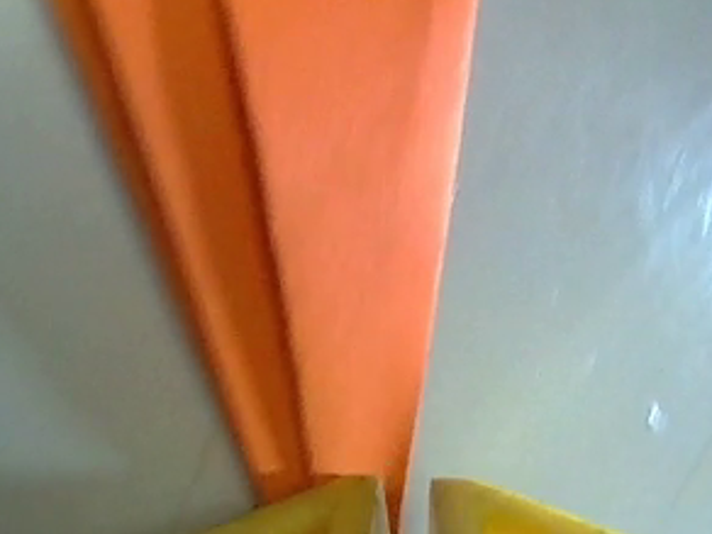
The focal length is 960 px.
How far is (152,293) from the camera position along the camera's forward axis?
0.077m

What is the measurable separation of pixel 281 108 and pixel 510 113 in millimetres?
27

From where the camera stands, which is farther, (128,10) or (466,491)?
(466,491)

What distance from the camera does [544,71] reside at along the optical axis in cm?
9.4

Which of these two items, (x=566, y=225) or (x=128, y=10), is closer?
(x=128, y=10)

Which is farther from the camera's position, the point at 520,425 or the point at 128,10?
the point at 520,425

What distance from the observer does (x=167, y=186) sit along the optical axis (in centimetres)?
7.3

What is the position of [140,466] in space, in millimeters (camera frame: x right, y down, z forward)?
(-18, 16, 81)

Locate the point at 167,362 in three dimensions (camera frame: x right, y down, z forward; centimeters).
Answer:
(-1.5, 0.8, 8.0)

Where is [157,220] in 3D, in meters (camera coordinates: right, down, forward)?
(-0.015, -0.004, 0.075)

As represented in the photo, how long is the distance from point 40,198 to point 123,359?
15 mm

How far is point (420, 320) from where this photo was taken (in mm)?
93

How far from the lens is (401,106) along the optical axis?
0.277 feet

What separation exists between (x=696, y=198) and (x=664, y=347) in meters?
0.019

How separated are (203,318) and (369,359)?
0.018 metres

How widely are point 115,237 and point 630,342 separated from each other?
0.220ft

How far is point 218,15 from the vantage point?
7.2cm

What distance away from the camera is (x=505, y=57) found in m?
0.091

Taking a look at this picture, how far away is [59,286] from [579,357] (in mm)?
62

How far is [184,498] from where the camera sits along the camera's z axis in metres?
0.084

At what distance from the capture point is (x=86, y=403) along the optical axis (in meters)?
0.077
